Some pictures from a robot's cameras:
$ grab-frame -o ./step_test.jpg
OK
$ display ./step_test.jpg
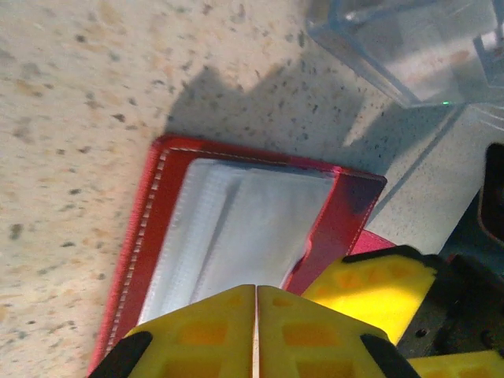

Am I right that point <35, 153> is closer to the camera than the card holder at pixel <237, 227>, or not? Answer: Yes
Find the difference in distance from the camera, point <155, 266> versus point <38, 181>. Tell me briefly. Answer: I'd say 2.6 cm.
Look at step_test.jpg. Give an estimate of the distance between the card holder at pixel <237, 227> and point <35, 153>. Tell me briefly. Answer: About 6.2 cm, straight-line.
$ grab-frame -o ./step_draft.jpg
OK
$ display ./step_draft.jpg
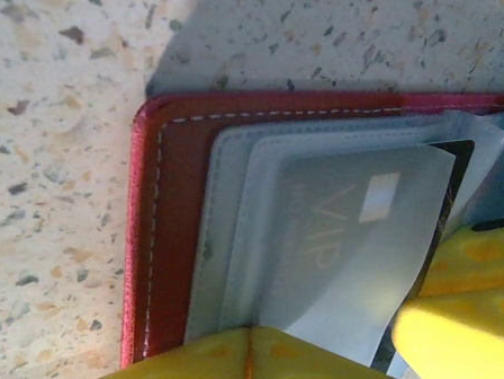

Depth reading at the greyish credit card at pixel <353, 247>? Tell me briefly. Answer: I'd estimate 10.1 cm.
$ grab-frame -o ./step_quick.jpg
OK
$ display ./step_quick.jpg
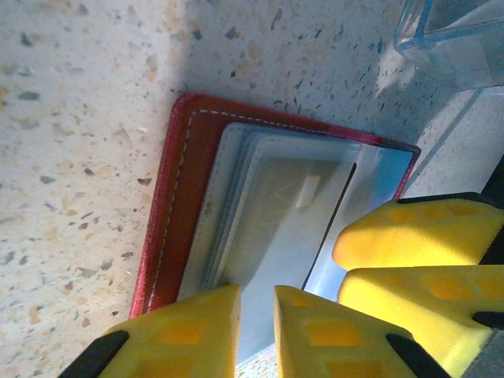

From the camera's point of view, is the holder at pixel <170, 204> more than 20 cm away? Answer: No
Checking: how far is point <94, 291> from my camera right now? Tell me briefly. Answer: Its depth is about 7.2 cm.
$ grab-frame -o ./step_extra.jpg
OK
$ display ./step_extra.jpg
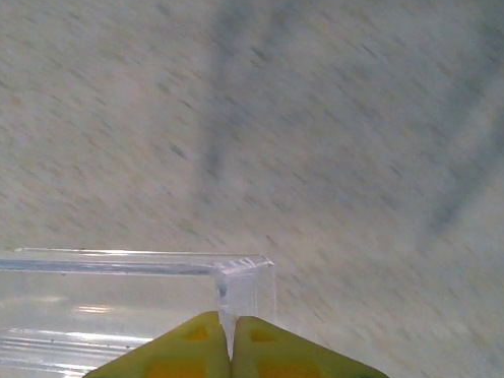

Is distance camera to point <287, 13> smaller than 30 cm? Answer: Yes
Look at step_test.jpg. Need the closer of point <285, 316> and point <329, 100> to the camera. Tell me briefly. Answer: point <285, 316>
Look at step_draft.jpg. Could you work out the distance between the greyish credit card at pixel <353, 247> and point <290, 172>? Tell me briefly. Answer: Close to 3.1 cm.
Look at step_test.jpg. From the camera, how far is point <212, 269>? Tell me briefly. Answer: I'd estimate 10.9 cm.
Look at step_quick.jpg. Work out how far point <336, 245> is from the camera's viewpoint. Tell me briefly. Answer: Close to 12.8 cm.
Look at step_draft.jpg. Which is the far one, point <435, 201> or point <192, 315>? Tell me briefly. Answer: My answer is point <435, 201>.
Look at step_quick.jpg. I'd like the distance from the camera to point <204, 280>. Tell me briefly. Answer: 8.6 cm from the camera.
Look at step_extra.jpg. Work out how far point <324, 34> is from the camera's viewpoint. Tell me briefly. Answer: 17.2 cm.
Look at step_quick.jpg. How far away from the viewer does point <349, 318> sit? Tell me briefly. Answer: Maybe 6.9 cm.
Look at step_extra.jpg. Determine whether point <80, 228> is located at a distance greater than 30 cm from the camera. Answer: No
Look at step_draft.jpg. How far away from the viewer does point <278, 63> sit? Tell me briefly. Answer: That's 7.2 cm.
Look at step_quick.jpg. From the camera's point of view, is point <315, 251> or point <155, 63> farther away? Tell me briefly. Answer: Point <315, 251>, by depth.
